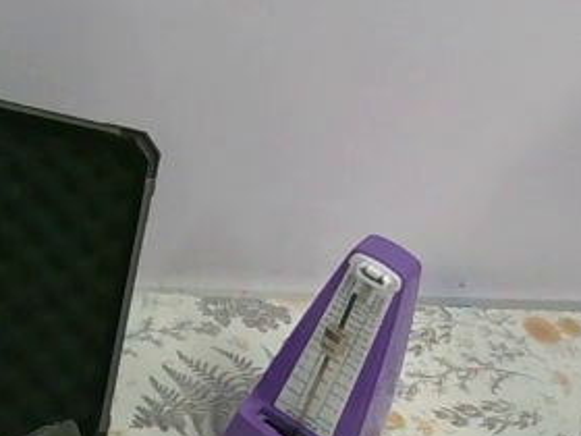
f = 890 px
- depth order pixel (x=30, y=169) vs pixel (x=530, y=48) - farther: pixel (x=530, y=48)
- closest between pixel (x=54, y=356) and pixel (x=167, y=210): pixel (x=54, y=356)
- range to pixel (x=521, y=393): 76.7 cm
- depth of pixel (x=426, y=327): 80.6 cm
